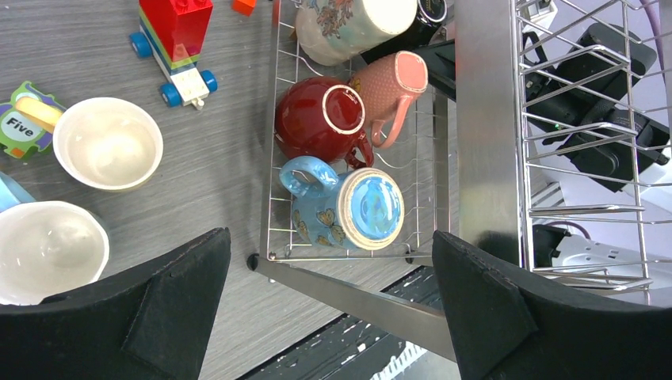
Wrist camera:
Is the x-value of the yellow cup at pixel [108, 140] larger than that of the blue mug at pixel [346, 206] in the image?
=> no
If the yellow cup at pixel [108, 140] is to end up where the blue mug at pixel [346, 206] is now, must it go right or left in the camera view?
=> right
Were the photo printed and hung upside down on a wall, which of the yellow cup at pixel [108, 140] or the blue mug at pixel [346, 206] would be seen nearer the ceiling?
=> the blue mug
